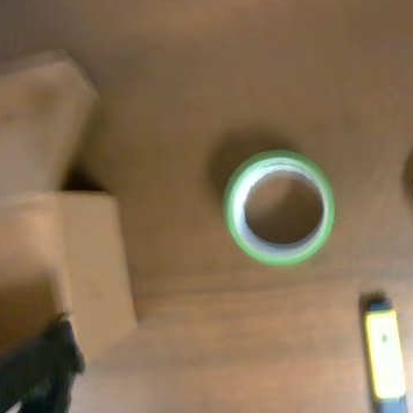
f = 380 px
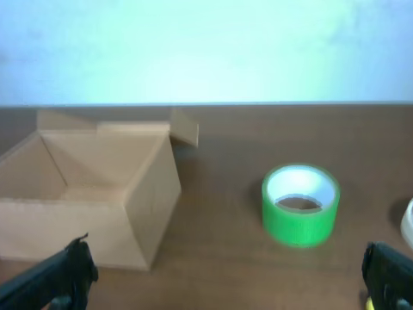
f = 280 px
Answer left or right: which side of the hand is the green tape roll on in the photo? right
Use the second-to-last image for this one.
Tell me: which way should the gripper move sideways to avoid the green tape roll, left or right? left
